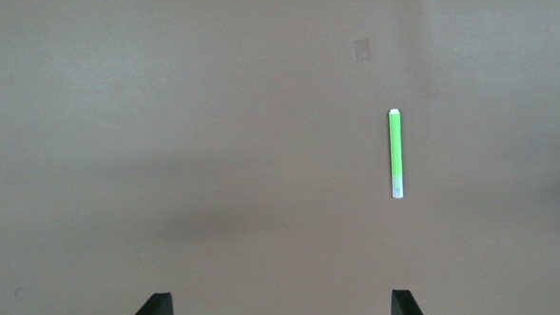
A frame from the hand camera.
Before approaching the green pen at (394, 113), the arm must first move 13.6 centimeters right and 9.4 centimeters up.
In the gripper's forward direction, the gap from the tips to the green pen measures 38.2 centimeters.
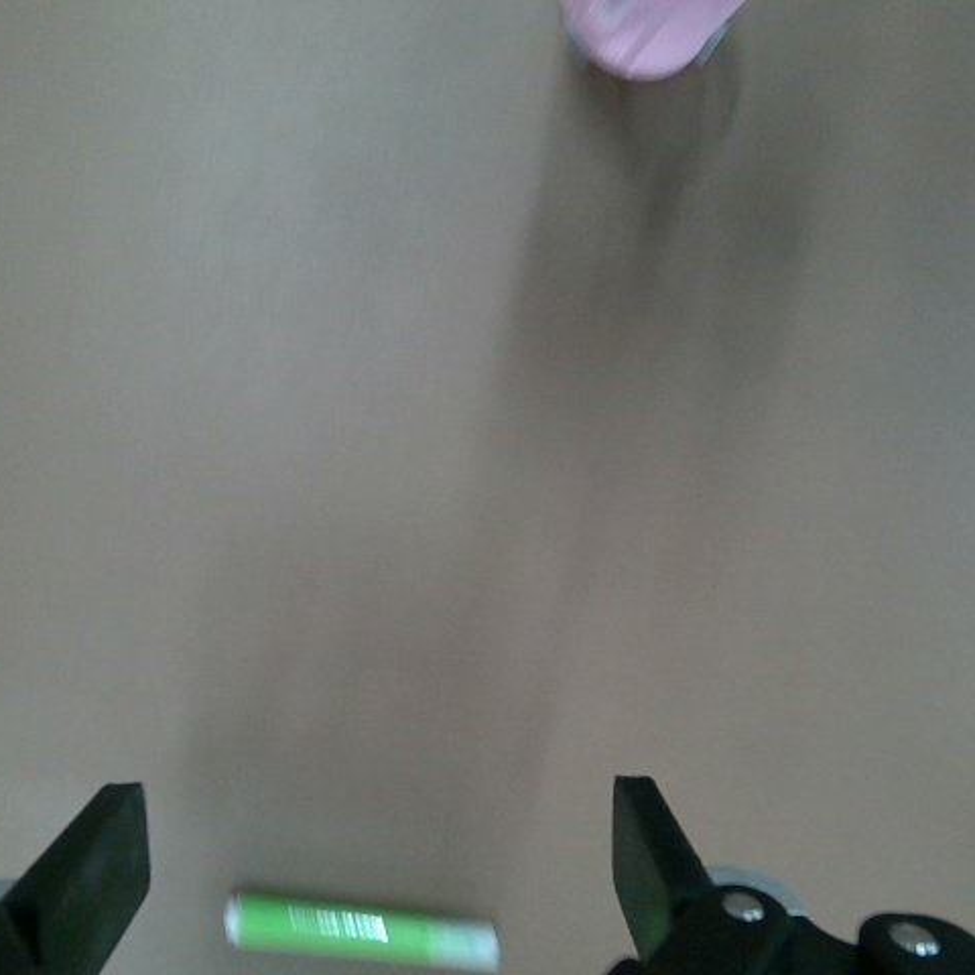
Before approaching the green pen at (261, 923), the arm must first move 7.1 centimeters left and 15.5 centimeters down.
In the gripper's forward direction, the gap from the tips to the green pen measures 19.0 centimeters.
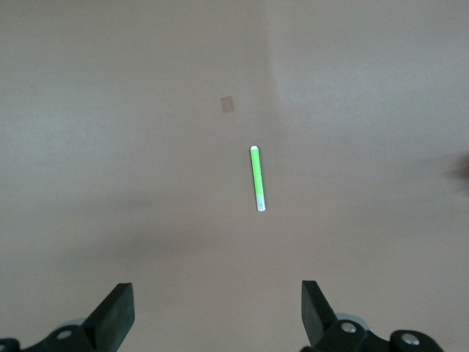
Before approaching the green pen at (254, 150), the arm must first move 4.5 centimeters right and 8.3 centimeters up.
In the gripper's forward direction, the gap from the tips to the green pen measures 41.2 centimeters.
